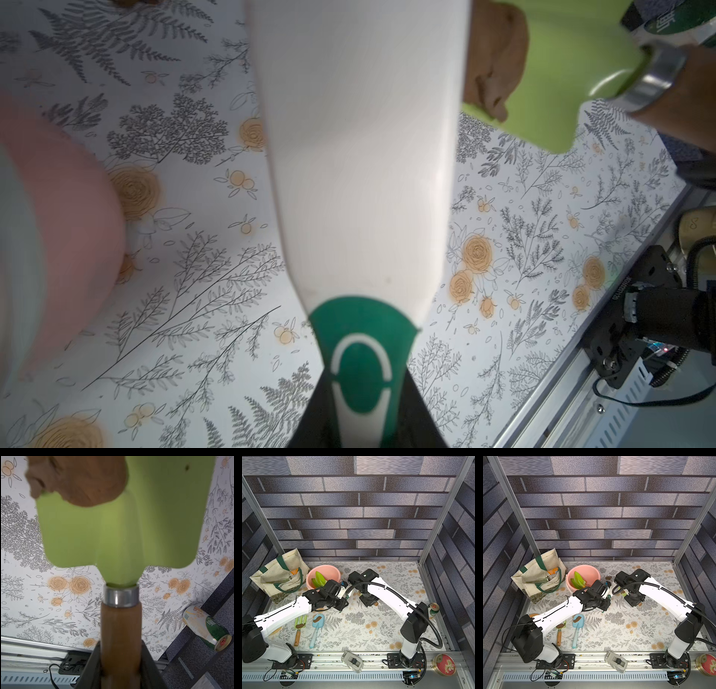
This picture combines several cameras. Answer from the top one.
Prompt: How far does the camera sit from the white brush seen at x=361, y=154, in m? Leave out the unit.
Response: 0.045

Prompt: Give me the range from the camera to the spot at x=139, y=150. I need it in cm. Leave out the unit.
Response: 20.2

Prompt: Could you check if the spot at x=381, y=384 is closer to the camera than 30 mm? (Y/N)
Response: N

